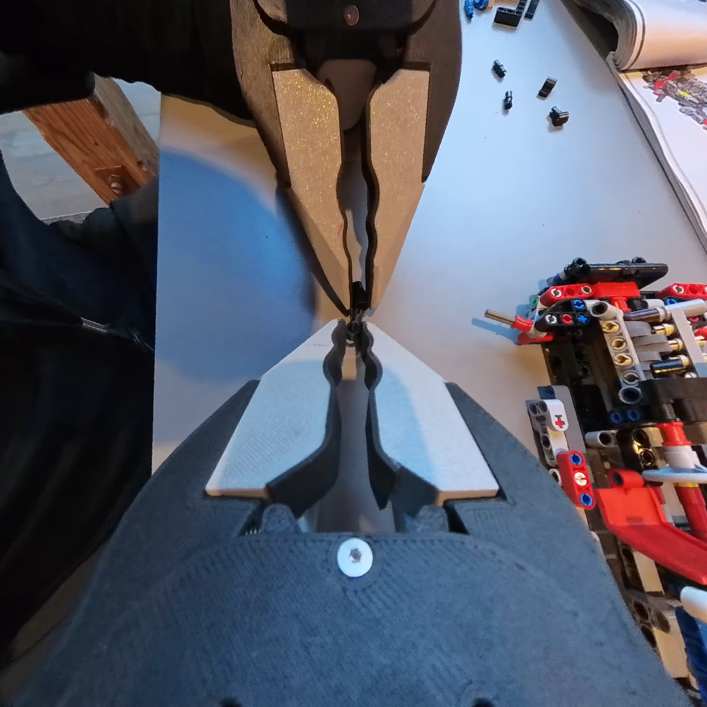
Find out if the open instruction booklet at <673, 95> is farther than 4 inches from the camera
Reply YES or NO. YES
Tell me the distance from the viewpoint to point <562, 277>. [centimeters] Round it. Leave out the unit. 17
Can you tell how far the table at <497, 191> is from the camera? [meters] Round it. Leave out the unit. 0.21
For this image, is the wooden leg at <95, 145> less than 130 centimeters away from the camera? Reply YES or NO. YES
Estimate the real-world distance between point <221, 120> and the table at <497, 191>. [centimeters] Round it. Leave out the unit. 22
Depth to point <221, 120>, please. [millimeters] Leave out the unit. 233
